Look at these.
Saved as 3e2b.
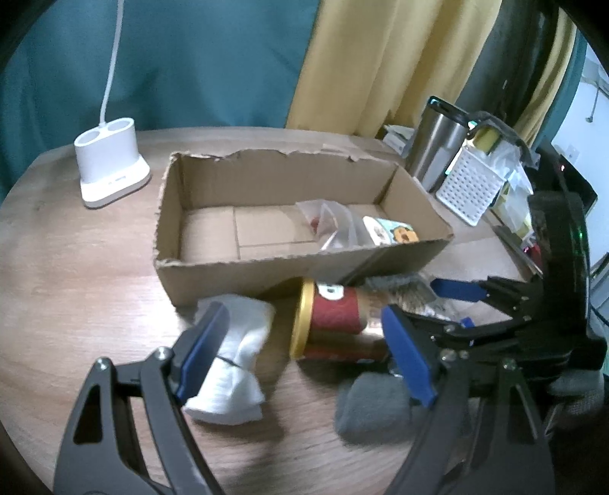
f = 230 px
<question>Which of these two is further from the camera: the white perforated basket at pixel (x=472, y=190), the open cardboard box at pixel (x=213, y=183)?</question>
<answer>The white perforated basket</answer>
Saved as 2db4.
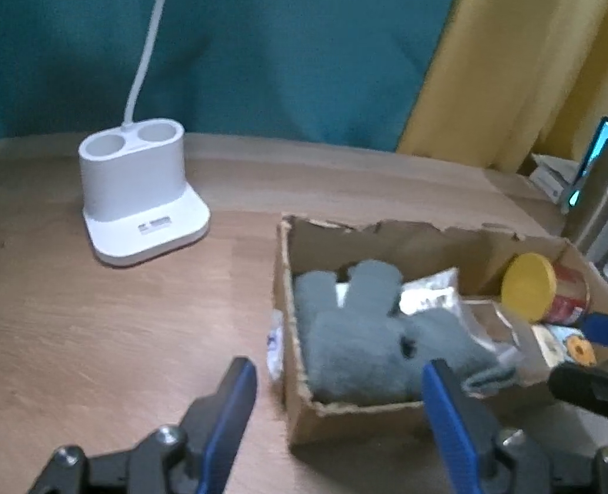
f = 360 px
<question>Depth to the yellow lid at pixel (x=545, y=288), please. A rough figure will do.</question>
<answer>220 millimetres</answer>
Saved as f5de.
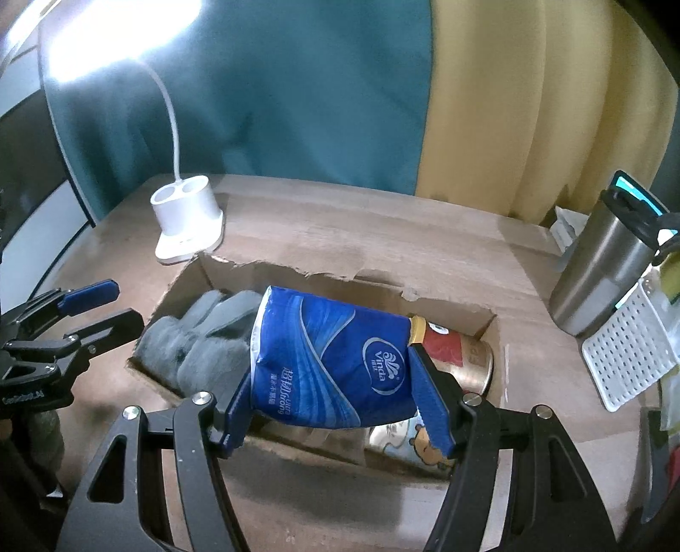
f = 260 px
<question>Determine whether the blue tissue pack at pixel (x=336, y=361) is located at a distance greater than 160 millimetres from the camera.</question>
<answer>Nope</answer>
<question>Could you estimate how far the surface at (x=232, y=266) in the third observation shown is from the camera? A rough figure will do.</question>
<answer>209 millimetres</answer>
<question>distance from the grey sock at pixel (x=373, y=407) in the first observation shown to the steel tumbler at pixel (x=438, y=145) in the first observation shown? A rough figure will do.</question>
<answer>386 millimetres</answer>
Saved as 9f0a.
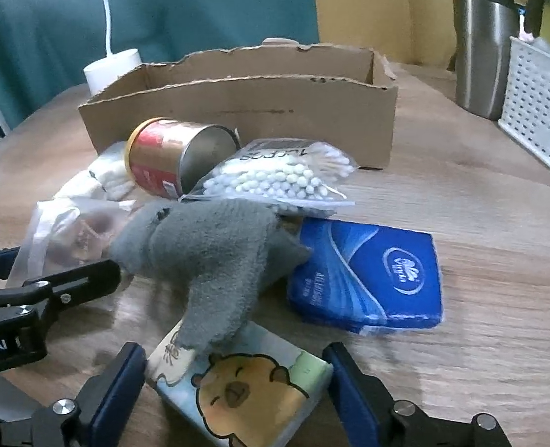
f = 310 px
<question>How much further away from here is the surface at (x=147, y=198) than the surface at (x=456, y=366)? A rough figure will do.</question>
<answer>105 millimetres</answer>
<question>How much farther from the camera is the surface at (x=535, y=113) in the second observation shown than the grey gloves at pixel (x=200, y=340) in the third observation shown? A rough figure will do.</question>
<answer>294 millimetres</answer>
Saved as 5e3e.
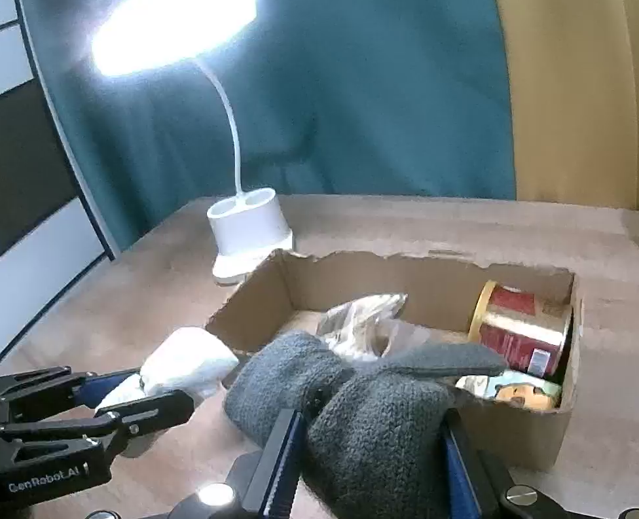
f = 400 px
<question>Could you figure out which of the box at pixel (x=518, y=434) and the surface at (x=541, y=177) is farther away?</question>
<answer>The surface at (x=541, y=177)</answer>
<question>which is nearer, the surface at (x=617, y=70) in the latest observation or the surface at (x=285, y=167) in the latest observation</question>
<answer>The surface at (x=617, y=70) in the latest observation</answer>
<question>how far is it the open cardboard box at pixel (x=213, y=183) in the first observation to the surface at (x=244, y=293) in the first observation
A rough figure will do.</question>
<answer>116 millimetres</answer>
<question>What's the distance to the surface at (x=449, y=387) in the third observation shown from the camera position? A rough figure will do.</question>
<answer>81 millimetres</answer>
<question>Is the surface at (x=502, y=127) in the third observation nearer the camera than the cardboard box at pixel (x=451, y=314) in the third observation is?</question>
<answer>Nope</answer>
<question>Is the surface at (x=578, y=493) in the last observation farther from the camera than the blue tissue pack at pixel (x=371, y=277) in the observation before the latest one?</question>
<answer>Yep</answer>
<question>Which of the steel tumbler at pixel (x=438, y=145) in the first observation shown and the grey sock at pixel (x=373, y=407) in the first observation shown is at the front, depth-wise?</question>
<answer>The grey sock</answer>
